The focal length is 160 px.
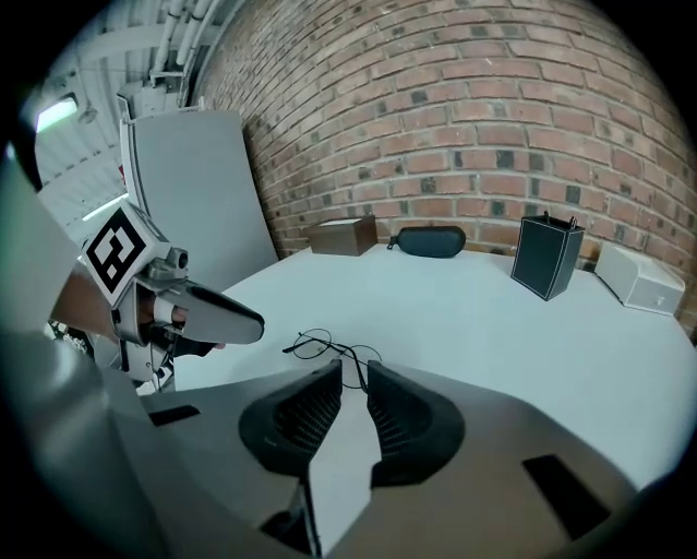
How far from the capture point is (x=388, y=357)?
0.599 feet

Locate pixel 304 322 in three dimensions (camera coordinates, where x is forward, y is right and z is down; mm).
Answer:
(268, -73, 73)

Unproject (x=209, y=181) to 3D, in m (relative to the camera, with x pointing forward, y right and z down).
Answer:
(0.517, -0.587, -0.413)

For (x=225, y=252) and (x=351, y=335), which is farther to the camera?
(x=225, y=252)

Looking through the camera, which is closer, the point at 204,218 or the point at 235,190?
the point at 204,218

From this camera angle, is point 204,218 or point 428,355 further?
point 204,218

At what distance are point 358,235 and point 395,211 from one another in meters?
0.140

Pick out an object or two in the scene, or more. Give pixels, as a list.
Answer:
- glasses (325, 345)

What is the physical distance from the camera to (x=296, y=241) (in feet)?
2.694

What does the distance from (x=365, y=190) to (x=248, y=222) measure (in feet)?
1.899

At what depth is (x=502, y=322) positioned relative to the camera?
17.3 centimetres

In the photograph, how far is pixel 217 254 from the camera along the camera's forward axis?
0.611 meters

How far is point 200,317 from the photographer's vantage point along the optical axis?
111 millimetres

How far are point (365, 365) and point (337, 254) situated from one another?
0.378 meters

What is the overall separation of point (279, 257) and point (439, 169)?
951 mm

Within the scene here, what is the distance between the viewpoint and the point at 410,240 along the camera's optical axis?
0.379m

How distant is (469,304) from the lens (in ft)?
0.722

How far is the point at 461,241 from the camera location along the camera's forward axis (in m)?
0.313
